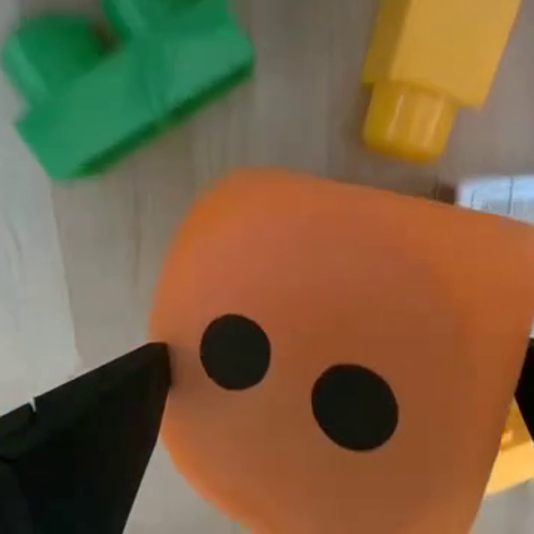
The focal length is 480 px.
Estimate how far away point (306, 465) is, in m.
0.095
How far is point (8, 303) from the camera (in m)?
0.161
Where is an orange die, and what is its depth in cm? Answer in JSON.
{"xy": [355, 349], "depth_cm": 9.2}
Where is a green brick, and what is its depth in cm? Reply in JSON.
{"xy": [128, 82], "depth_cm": 11.7}
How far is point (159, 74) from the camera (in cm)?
11.8
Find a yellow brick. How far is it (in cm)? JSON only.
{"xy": [436, 67], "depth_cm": 13.0}
